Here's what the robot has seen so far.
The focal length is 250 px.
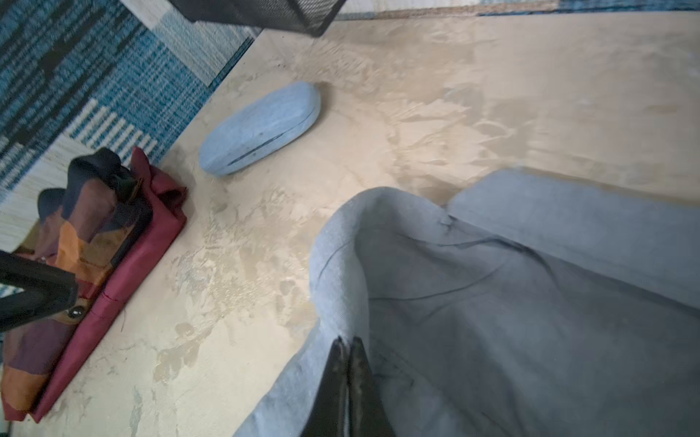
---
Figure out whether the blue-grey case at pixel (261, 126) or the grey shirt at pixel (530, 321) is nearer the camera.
That's the grey shirt.

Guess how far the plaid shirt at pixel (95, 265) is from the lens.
It's 26.8 cm away.

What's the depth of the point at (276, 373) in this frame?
17.3 cm or so.

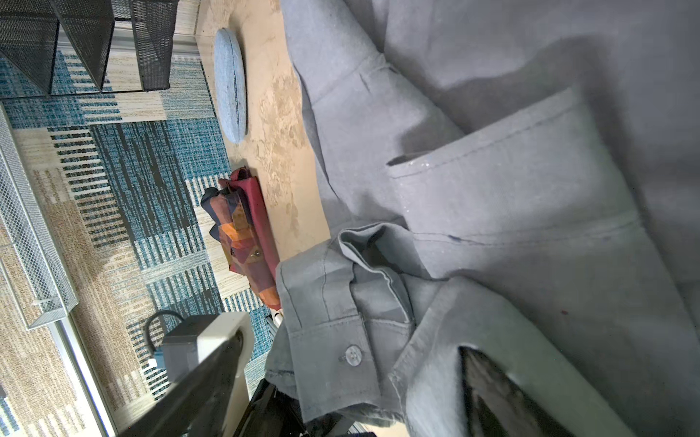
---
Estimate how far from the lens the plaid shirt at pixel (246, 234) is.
Roughly 47.3 cm.

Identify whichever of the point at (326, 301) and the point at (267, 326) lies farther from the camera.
It would be the point at (267, 326).

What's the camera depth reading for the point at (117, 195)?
The depth is 56.5 cm.

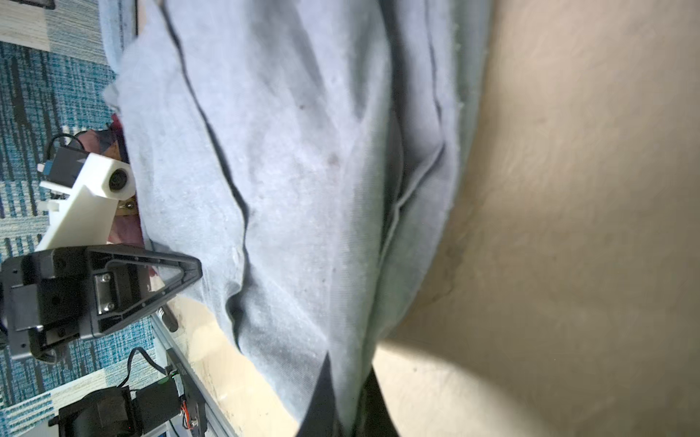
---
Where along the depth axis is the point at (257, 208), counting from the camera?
11.6 cm or so.

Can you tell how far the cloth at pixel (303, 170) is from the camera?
I'd estimate 8.9 cm.

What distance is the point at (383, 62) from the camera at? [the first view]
The camera is 25.7 cm from the point at (383, 62).

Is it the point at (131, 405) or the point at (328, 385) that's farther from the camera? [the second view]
Probably the point at (131, 405).

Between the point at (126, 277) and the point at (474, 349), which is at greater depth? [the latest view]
My answer is the point at (126, 277).

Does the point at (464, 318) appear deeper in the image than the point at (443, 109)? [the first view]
nope

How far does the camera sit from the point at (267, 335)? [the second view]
Looks like 78.9 cm.

